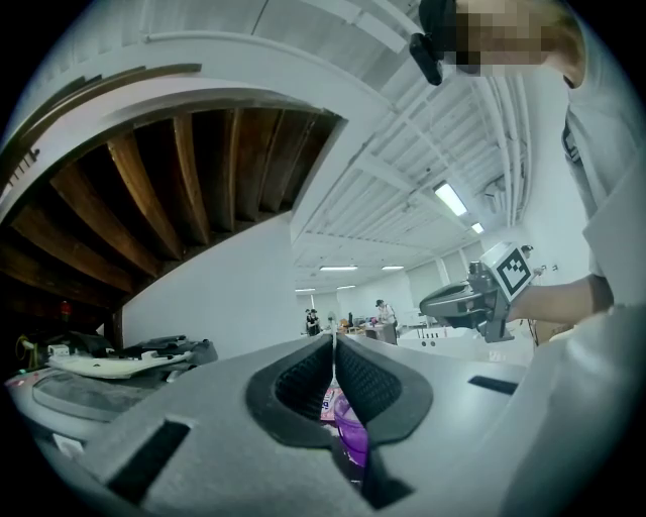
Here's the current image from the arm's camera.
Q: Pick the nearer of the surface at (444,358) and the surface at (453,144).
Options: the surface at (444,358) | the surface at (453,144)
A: the surface at (444,358)
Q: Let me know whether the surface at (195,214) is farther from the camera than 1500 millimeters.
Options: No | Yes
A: No
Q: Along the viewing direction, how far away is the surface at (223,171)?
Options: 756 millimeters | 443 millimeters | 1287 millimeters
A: 756 millimeters
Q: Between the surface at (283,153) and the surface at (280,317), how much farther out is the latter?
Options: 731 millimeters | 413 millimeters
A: 413 millimeters
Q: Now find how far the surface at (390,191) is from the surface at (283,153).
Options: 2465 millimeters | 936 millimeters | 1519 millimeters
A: 1519 millimeters
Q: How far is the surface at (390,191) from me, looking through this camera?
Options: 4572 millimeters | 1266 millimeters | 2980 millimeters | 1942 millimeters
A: 1942 millimeters
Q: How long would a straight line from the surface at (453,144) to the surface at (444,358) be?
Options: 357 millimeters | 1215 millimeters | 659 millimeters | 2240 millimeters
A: 2240 millimeters
